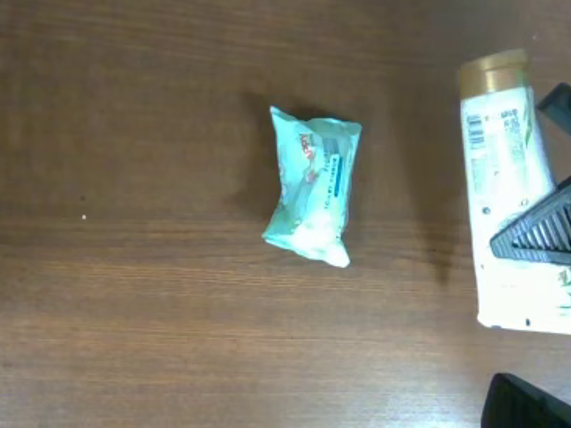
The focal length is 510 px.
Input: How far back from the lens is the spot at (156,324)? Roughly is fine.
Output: About 41 centimetres
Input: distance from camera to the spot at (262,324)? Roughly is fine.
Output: About 43 centimetres
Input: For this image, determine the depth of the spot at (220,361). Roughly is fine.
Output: About 42 centimetres
